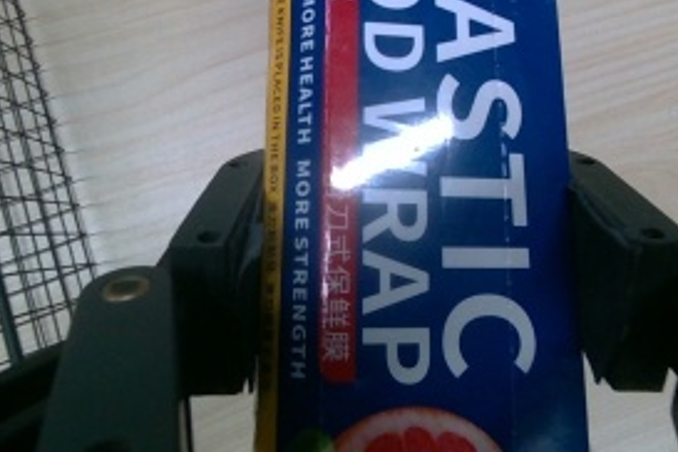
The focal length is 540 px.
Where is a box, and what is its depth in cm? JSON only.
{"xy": [423, 358], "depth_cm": 8.0}
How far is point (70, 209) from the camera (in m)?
0.237
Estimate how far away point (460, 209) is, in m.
0.087
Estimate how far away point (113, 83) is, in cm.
24.4
